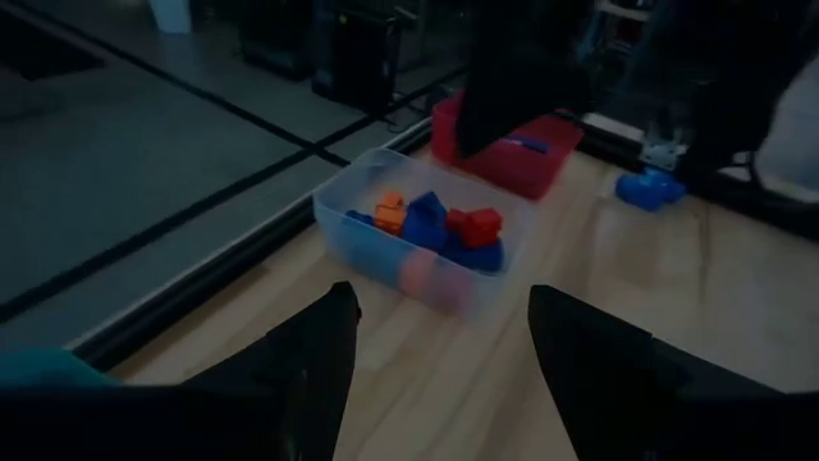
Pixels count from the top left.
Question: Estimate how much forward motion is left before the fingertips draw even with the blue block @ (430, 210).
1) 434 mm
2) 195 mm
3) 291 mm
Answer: 3

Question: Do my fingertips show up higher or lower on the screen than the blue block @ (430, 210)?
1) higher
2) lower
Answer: 2

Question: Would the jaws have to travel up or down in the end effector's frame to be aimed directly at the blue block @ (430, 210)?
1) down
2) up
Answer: 1

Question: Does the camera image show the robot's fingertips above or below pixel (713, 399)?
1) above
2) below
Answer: 1

